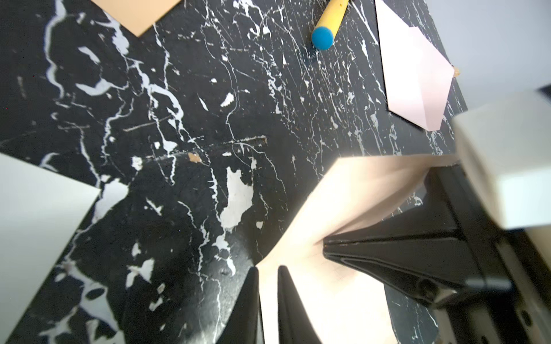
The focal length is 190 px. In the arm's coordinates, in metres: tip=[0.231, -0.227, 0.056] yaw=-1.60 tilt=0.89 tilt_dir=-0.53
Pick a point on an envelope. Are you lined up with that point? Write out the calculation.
Envelope: at (417, 72)
Spot straight below the gripper: (236, 262)
Error right in the picture ≈ 0.337 m
Error up in the picture ≈ 0.281 m
Picture right, in the arm's axes = (cos(yaw), sin(yaw)) = (cos(-1.60), sin(-1.60)) = (-0.029, -1.000)
Picture up, in the arm's axes = (-sin(yaw), cos(yaw)) = (1.000, -0.029)
Move = error right · picture right + error up · picture up = 0.337 · (-0.029, -1.000) + 0.281 · (1.000, -0.029) = (0.271, -0.345) m
Target = tip + move = (0.231, -0.227) + (0.271, -0.345) = (0.502, -0.572) m
Distance to move = √(0.271² + (-0.345)²) = 0.439 m
Lined up (within 0.02 m)? 0.439 ≥ 0.02, so no
